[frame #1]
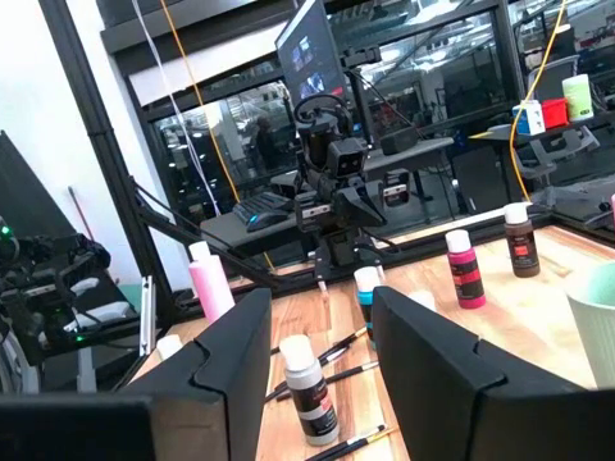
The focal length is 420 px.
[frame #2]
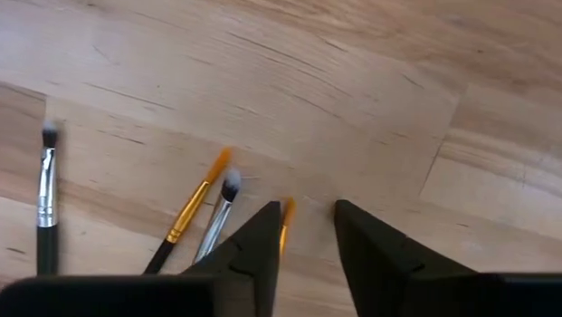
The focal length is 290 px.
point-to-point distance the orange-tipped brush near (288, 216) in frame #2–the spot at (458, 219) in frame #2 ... 0.06 m.
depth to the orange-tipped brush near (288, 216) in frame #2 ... 0.11 m.
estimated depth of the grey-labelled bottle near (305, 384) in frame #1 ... 0.37 m.
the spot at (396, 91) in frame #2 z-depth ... 0.10 m.
